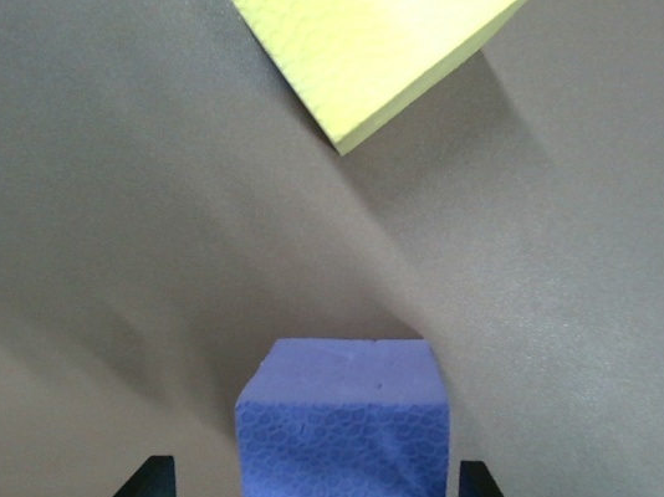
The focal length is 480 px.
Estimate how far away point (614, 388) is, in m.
0.19
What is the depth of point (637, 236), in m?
0.18
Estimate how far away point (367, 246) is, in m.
0.18
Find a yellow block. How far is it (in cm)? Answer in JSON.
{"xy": [357, 57], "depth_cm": 10.7}
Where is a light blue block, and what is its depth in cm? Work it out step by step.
Location: (342, 420)
Endpoints: (241, 460), (447, 463)
Apparent size = sqrt((447 - 241)**2 + (463 - 460)**2) = 206 px
Actual size ~ 5.7 cm
Depth = focal length * actual size / apparent size = 480 * 5.7 / 206 = 13.3 cm
